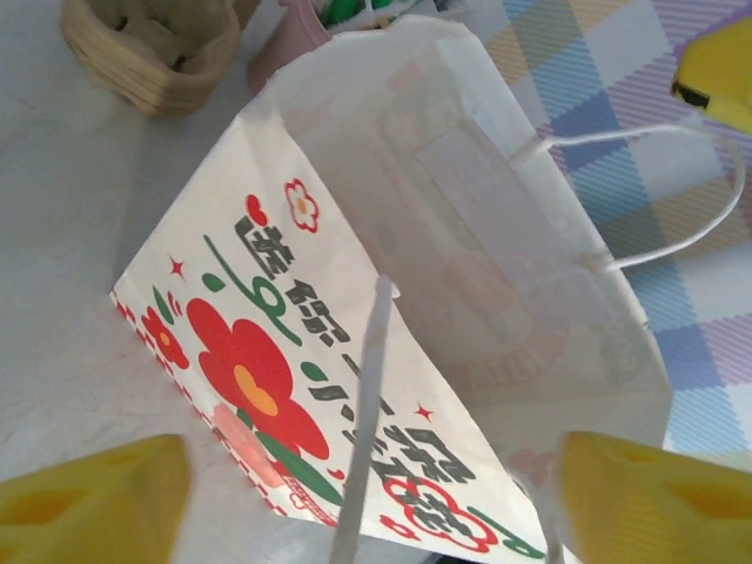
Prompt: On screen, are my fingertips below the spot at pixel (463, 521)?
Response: No.

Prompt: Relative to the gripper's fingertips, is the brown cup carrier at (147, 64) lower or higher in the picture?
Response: In the picture, the brown cup carrier at (147, 64) appears higher than the gripper's fingertips.

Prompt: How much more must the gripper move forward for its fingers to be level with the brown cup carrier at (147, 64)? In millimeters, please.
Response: Approximately 275 mm.

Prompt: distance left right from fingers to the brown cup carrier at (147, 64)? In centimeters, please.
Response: 15.0 cm to the left, more or less.

